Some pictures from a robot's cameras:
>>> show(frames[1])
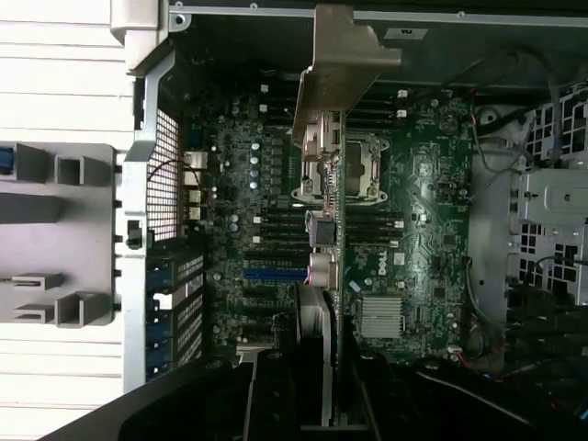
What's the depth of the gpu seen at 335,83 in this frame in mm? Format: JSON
{"estimate_mm": 111}
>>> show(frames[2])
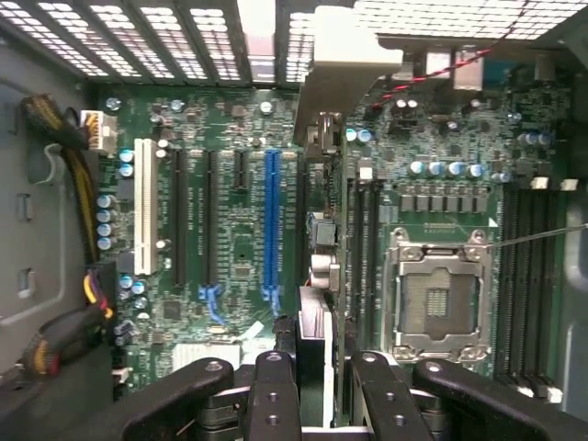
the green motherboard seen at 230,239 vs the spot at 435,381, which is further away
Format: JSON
{"estimate": "green motherboard seen at 230,239"}
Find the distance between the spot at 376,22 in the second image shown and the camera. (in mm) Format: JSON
{"estimate_mm": 192}
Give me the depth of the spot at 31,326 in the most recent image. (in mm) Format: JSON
{"estimate_mm": 186}
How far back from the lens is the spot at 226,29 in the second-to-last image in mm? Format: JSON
{"estimate_mm": 267}
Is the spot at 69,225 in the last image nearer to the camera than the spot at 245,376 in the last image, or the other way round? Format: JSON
{"estimate": "spot at 245,376 in the last image"}
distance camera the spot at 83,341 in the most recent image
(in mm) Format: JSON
{"estimate_mm": 199}
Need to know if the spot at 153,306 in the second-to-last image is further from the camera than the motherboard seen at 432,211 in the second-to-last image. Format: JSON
{"estimate": false}
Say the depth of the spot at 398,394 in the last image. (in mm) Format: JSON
{"estimate_mm": 87}
